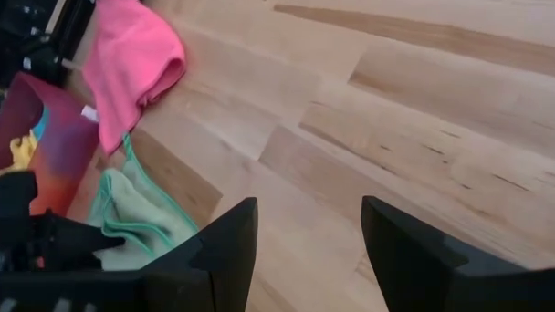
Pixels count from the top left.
* **camera-to-point x=36, y=109 distance (centimetres):** 51
* **camera-to-point x=26, y=150 distance (centimetres):** 46
* **camera-to-point x=319, y=158 distance (centimetres):** 24
* **camera-to-point x=42, y=224 distance (centimetres):** 26
* **camera-to-point x=249, y=133 distance (centimetres):** 28
